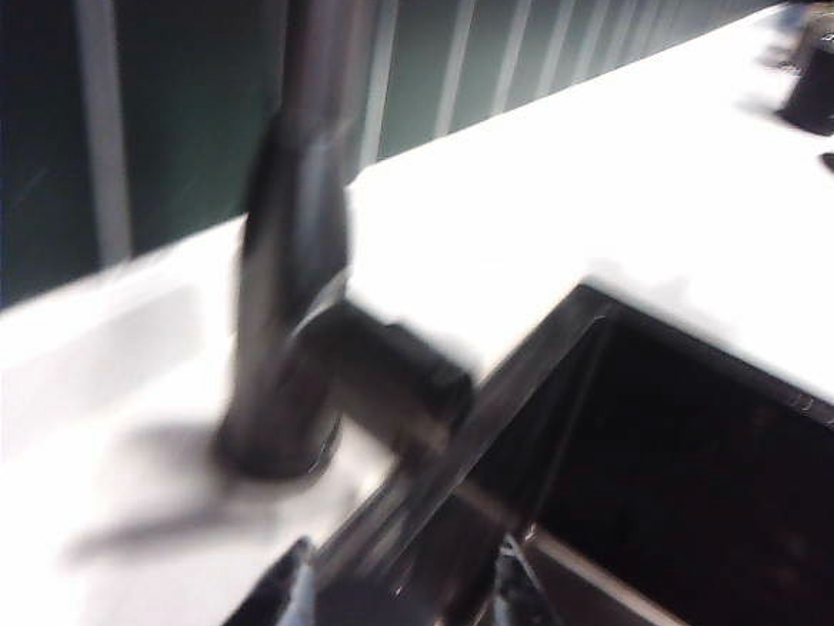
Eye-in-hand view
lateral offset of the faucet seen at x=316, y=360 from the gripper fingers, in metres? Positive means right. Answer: -0.042
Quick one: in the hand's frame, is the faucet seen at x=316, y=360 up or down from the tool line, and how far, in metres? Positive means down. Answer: 0.041
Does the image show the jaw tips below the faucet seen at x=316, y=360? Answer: yes
